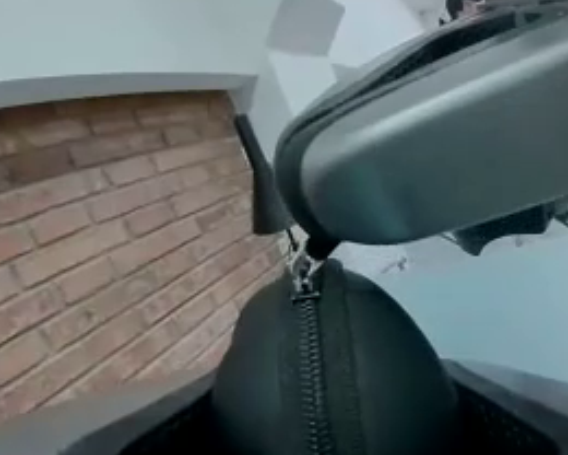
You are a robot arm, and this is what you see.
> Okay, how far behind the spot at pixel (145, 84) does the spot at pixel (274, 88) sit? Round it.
My estimate is 10 in.
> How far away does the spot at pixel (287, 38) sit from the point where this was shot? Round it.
It's roughly 37 in from the lens.
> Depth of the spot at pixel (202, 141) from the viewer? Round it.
It's 35 in away.
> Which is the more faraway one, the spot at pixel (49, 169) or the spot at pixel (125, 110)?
The spot at pixel (125, 110) lies farther out.
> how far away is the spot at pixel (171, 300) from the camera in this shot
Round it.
Roughly 28 in from the viewpoint.
